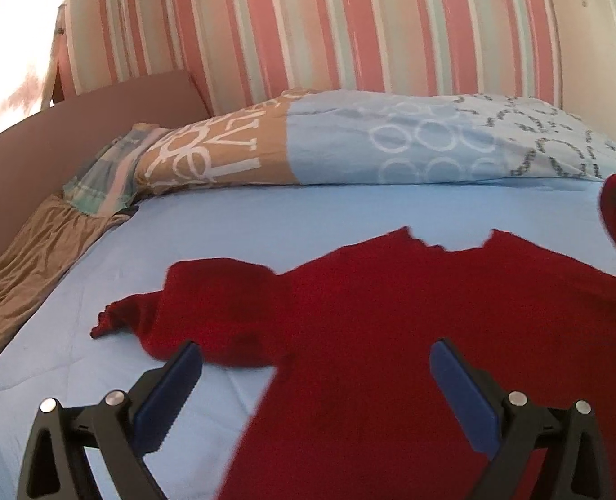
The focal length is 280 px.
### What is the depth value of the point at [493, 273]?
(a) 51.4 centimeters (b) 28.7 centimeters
(b) 28.7 centimeters

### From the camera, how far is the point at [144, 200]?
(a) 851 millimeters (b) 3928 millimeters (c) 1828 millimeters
(a) 851 millimeters

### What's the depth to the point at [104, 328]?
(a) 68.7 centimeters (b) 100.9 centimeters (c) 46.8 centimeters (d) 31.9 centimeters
(d) 31.9 centimeters

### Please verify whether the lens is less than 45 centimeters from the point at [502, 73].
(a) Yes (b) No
(b) No

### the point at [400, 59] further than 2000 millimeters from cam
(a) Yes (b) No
(b) No

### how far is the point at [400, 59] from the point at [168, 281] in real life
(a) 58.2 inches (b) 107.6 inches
(a) 58.2 inches

